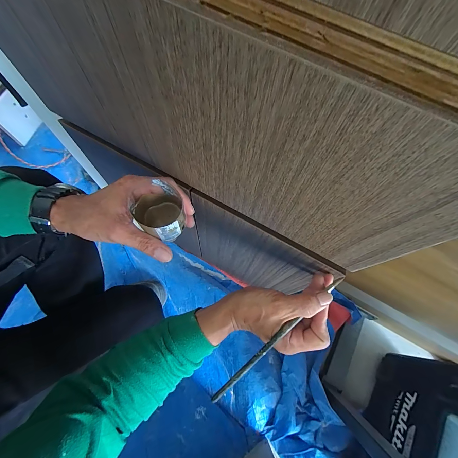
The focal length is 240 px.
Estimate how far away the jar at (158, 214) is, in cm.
28.9
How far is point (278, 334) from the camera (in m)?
0.279
